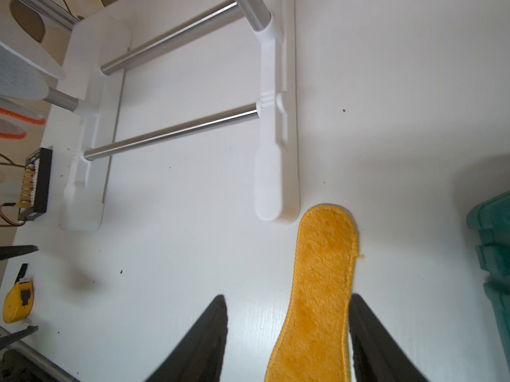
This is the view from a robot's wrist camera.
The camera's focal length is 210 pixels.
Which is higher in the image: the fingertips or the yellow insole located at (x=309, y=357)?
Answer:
The fingertips are higher in the image.
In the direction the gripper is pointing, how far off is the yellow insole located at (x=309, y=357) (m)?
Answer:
Approximately 0.049 m.
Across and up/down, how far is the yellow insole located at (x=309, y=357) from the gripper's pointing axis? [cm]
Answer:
Move the gripper 2.1 cm right and 13.2 cm down.
